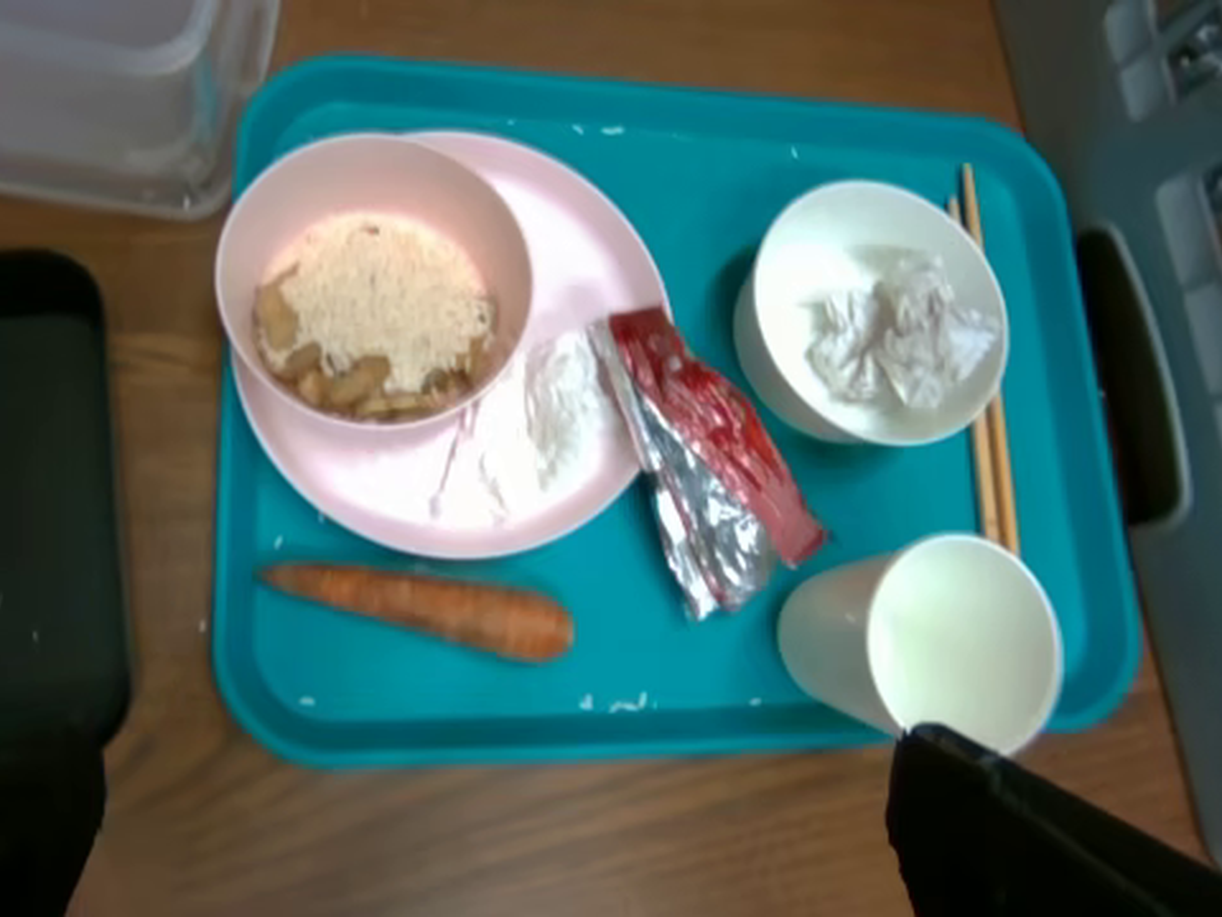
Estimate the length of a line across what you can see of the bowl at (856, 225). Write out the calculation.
Physical size: about 11.6 cm
Edge pixels: (870, 182), (870, 441)
Size in pixels = 441 - 182 = 259 px
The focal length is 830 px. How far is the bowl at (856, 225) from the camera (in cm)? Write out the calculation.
Depth = focal length * physical size / size in pixels = 830 * 11.6 / 259 = 37.2 cm
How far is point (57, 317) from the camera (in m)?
0.337
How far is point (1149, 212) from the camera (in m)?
0.393
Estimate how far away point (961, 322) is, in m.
0.342
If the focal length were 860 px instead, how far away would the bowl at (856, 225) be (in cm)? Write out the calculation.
Depth = focal length * physical size / size in pixels = 860 * 11.6 / 259 = 38.5 cm
